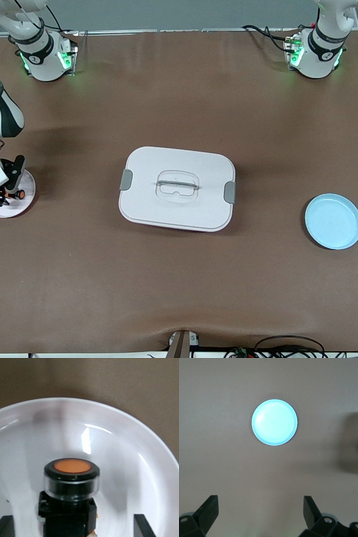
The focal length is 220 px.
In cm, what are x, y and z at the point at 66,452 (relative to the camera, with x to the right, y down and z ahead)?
(-1.5, 0.3, 14.8)

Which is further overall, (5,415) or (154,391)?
(154,391)

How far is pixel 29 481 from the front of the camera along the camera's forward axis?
14.9 cm

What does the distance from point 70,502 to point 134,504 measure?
5.7cm

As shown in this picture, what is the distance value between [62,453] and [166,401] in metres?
0.083

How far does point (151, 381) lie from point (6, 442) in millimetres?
107

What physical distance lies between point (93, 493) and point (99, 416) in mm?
48

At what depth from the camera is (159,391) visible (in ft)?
0.501

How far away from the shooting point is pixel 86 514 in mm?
132

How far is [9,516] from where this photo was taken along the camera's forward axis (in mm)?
149

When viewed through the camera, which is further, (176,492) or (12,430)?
(176,492)

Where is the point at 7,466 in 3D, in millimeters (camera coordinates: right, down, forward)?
(-55, 12, 144)

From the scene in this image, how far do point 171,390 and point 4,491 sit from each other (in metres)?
0.137

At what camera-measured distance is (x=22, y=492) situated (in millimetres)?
150

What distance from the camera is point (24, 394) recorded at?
0.454 ft

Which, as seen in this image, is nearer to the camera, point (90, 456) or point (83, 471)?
point (83, 471)

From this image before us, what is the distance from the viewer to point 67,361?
0.453 feet

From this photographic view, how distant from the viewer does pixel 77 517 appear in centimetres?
13.1

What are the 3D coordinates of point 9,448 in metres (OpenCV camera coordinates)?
(-0.052, 0.001, 0.141)

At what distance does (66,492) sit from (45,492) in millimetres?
26

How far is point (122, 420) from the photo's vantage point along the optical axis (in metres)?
0.140
